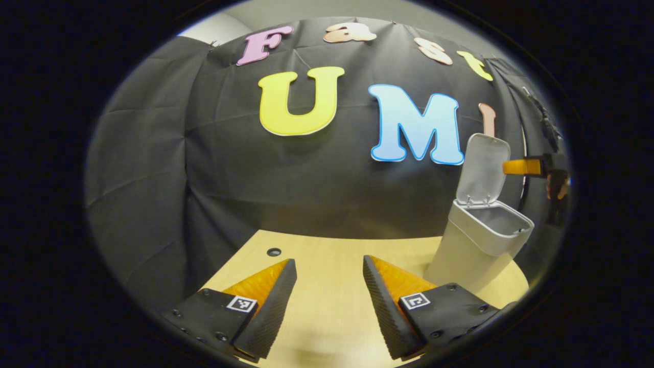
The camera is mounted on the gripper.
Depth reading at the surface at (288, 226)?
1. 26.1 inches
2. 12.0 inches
1
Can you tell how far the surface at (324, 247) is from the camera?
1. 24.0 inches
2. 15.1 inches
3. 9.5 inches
1
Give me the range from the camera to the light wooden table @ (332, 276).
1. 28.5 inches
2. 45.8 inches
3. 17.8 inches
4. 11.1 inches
3
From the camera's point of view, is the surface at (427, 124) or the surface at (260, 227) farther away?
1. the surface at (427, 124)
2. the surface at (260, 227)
2
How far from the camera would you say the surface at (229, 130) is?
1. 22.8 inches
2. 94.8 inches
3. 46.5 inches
1
